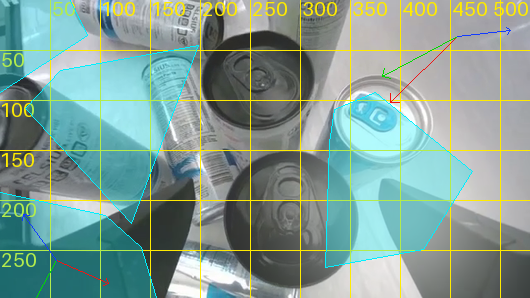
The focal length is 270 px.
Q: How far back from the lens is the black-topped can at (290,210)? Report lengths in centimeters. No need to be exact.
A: Roughly 11 cm.
